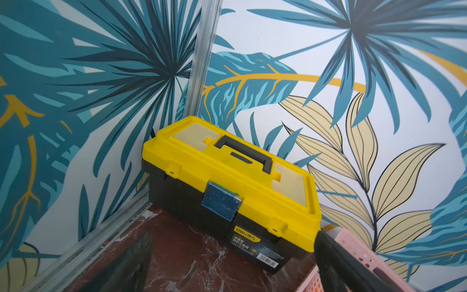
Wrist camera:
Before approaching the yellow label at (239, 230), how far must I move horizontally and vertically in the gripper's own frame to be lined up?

right 1.3 centimeters; down 20.2 centimeters

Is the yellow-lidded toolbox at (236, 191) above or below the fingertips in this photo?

above

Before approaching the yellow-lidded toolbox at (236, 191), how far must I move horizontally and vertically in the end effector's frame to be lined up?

right 0.6 centimeters; down 10.9 centimeters

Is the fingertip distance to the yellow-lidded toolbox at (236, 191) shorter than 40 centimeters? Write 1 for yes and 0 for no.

1

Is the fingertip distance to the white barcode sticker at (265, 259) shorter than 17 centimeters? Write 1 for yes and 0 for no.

0

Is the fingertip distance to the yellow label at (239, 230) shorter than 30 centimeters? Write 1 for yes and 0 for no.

1

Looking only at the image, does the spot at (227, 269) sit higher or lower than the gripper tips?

lower

